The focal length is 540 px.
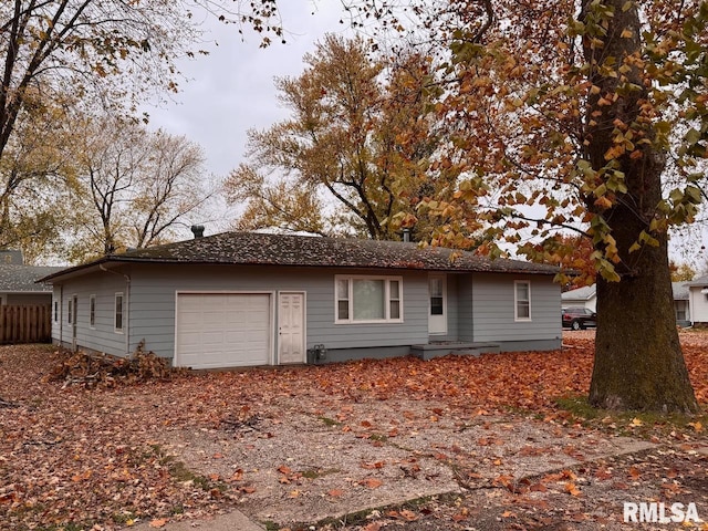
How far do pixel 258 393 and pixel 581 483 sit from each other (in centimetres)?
659

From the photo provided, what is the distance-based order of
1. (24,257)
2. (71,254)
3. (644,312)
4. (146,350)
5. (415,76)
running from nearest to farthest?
(644,312)
(415,76)
(146,350)
(71,254)
(24,257)

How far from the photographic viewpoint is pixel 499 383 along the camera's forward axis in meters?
11.0

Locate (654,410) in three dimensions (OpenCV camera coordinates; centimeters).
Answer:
(405, 196, 726)

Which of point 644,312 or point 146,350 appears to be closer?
point 644,312

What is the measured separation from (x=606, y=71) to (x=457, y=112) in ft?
9.92

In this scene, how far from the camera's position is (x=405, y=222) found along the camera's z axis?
685cm

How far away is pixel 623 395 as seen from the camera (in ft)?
24.6

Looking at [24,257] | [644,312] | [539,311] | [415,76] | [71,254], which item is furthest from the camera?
[24,257]

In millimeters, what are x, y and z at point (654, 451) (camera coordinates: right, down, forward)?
(3230, 2005, 5789)

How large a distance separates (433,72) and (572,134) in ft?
7.80

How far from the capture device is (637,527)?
3.86 meters

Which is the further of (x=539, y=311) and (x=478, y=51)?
(x=539, y=311)

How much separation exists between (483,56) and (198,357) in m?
10.1

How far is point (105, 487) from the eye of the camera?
4.90 m

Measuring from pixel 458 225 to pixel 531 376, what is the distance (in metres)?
6.41

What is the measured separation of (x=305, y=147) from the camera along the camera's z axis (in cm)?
2841

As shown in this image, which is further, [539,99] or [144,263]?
[144,263]

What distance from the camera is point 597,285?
812cm

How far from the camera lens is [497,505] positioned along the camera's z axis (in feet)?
14.2

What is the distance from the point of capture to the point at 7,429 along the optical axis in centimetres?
727

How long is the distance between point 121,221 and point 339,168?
14.7 metres

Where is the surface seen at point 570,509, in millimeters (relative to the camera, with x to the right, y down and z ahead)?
(1692, 1908, 4211)
